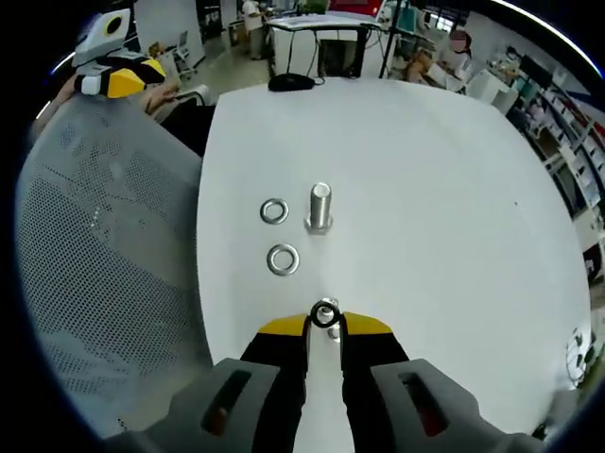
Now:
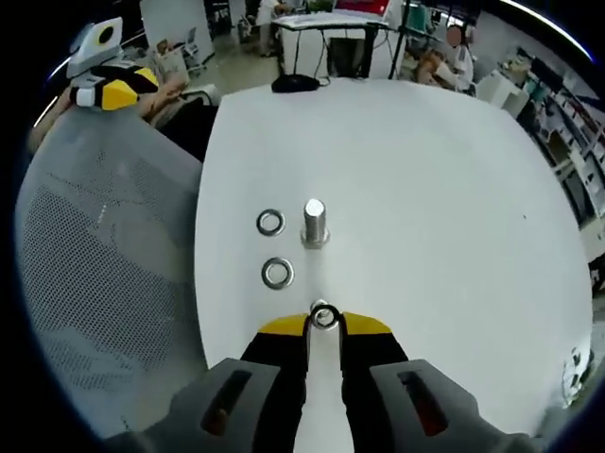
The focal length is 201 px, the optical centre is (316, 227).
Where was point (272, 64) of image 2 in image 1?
[263, 67]
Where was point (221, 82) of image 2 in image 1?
[213, 84]
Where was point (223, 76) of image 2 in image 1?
[214, 79]
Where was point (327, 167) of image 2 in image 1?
[327, 159]
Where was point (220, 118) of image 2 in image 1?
[219, 114]
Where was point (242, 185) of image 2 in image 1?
[244, 177]
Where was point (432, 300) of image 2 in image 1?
[434, 282]
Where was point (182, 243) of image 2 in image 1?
[183, 236]
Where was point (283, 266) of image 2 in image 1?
[288, 253]
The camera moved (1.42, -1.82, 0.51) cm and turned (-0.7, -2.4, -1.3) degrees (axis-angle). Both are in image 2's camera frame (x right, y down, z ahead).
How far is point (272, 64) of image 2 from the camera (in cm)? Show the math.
In image 1: (263, 67)
Lens distortion: too large to triangulate
Depth ~ 231.8 cm
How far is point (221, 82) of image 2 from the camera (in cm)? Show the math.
In image 1: (213, 84)
Lens distortion: too large to triangulate
Depth ~ 211.2 cm
